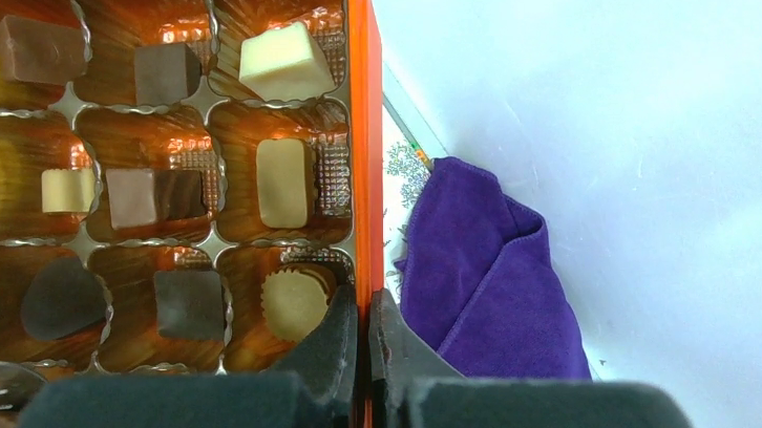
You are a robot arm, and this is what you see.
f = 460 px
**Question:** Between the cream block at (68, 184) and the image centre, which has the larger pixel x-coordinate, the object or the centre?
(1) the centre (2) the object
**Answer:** 1

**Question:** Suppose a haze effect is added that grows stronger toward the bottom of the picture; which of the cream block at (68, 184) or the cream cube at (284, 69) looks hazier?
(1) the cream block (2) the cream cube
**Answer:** 1

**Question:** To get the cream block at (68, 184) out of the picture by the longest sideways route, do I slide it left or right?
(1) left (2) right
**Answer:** 2

